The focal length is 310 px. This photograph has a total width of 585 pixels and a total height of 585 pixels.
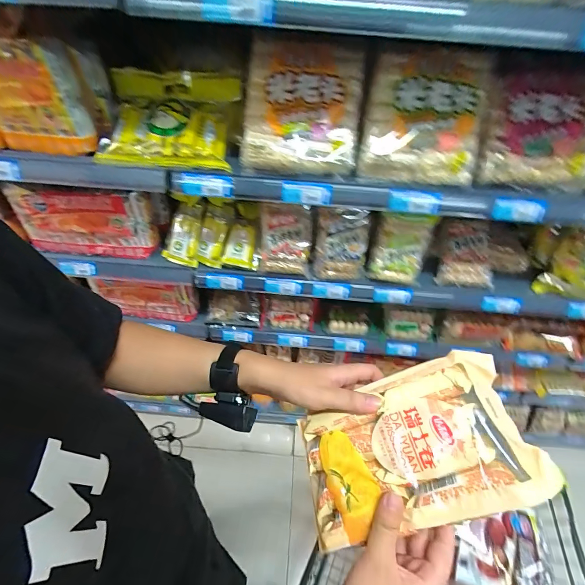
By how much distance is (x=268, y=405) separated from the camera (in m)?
1.349

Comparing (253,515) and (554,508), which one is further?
(253,515)

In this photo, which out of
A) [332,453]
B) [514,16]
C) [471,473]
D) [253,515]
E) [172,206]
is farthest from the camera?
[253,515]

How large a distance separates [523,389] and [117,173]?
4.857ft

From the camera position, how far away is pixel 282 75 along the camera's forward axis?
0.621 metres

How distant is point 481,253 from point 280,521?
1241mm

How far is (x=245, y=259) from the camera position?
819 mm

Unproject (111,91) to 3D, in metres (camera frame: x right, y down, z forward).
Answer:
(-0.406, -0.451, 0.689)

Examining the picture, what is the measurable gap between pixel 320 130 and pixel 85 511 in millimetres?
642

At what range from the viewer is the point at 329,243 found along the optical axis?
753mm

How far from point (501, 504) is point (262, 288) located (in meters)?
0.666

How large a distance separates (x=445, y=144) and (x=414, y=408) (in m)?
0.508

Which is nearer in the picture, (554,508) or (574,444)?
(554,508)

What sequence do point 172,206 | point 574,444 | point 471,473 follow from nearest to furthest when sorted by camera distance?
1. point 471,473
2. point 172,206
3. point 574,444

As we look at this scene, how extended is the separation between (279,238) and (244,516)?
1164 millimetres

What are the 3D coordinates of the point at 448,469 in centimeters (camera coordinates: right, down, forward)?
(14.1, 16.0, 27.8)

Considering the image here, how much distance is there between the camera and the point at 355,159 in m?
0.600

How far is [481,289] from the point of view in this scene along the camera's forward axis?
0.803 m

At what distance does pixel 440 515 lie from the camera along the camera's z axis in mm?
270

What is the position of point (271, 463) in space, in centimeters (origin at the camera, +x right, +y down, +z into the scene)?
(-9.3, 76.3, 136.7)

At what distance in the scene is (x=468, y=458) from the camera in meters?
0.272

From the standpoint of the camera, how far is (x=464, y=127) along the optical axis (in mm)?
566

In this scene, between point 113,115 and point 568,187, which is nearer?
point 568,187
